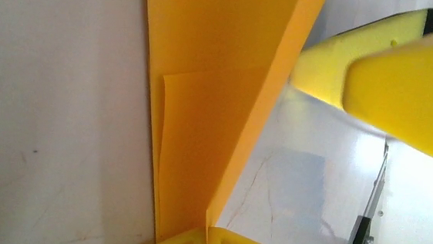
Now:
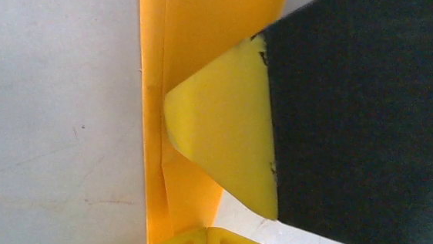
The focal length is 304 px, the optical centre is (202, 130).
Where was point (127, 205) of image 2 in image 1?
[96, 240]
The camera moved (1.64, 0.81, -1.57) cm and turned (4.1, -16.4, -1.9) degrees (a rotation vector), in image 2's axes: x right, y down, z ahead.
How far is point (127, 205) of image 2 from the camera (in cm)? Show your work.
Same point in image 1: (96, 240)
Lens distortion: small
Corrected for the turn = (96, 240) rotated by (-4.1, 16.4, 1.9) degrees = (182, 256)
Parallax in x = 182 - 127 = 55 px
Pixels from centre = 182 - 202 = -20 px
Depth = (focal length · move right - pixels from centre · move ahead) / parallax = (304 · 1.64 - (-20) · (-1.57)) / 55 = (498.56 - 31.4) / 55 = 467.16 / 55 = 8.5 cm
